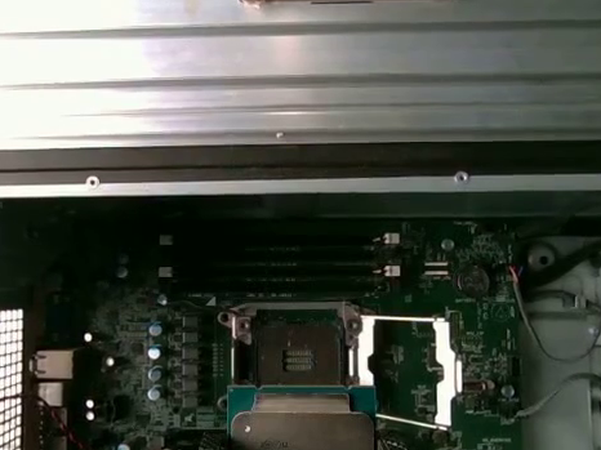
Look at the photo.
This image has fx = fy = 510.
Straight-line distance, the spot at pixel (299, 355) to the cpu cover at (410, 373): 0.073 m.
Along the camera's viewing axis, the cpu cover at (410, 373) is 0.330 m out.
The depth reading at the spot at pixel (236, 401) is 0.146 m.
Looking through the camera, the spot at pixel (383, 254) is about 0.327 m away.
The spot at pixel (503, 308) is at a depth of 0.338 m.
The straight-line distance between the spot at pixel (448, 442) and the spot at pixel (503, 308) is 0.094 m.
